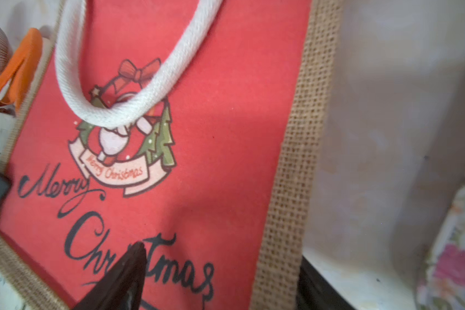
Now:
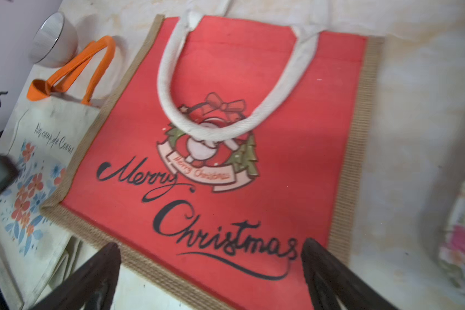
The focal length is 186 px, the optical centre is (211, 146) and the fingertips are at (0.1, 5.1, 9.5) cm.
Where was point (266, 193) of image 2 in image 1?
[183, 190]
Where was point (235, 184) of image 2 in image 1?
[148, 182]
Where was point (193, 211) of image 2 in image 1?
[103, 225]
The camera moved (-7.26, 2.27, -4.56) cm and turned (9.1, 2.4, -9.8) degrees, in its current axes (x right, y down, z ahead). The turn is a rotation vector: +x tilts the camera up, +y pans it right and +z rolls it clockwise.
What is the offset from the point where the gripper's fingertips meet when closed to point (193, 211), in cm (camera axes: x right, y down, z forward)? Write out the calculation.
Same point in image 1: (103, 225)
Lens distortion: small
With the camera's turn undone = (103, 225) rotated by (-9.1, -2.4, 9.8) degrees = (67, 242)
Disparity in x = 67 − 193 = -126 px
Pixels from centre = 67 − 211 = -144 px
Depth = (focal length × move right − pixels from centre × move ahead) / disparity = (186 × (-7.26) − (-144) × (-4.56)) / (-126) = (-1350.36 − 656.64) / (-126) = -2007 / (-126) = 15.9 cm
Right of the camera ≈ -1.5 cm
Down from the camera ≈ 5.3 cm
From the fingertips = (right, down, depth) − fingertips = (-1.5, 5.3, 15.9) − (0.1, 5.1, 9.5) = (-1.6, 0.2, 6.4) cm
Between the fingers? no
